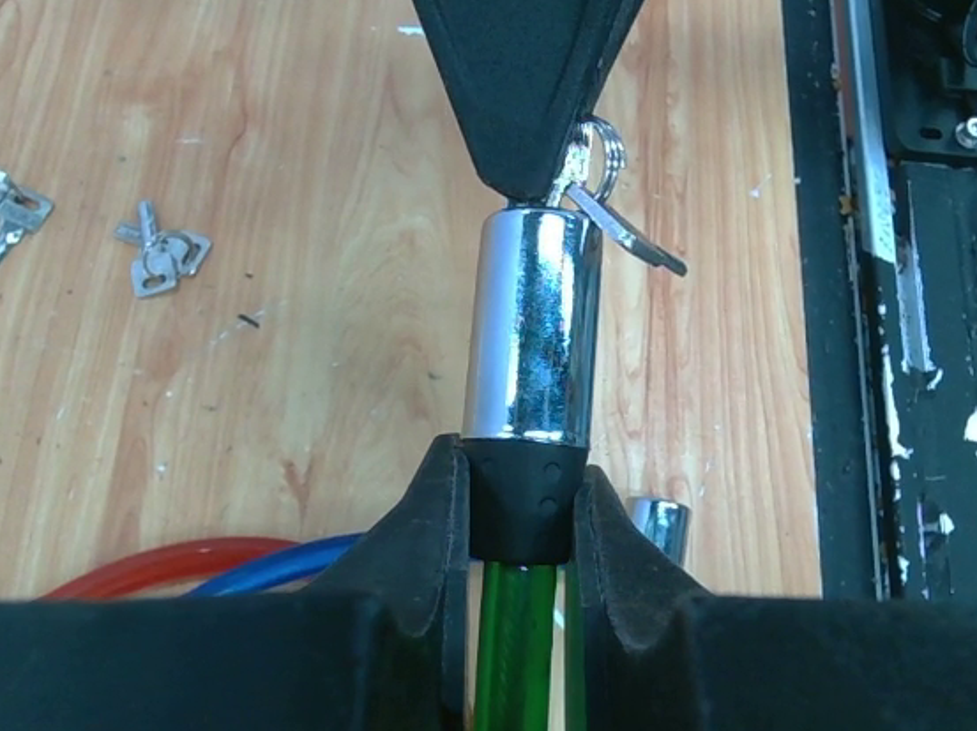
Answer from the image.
[request] will need to grip the chrome cylinder near [530, 378], how wide is it
Tell me briefly.
[reply] Around 0.8in across.
[request] If you measured the chrome cylinder near [530, 378] with a tape, what would you get along its longest side? Answer in a sentence.
[reply] I'd put the chrome cylinder near [530, 378] at 1.5in.
[request] Range to the chrome cylinder near [530, 378]? Answer in a sentence.
[reply] Its depth is about 4.8in.
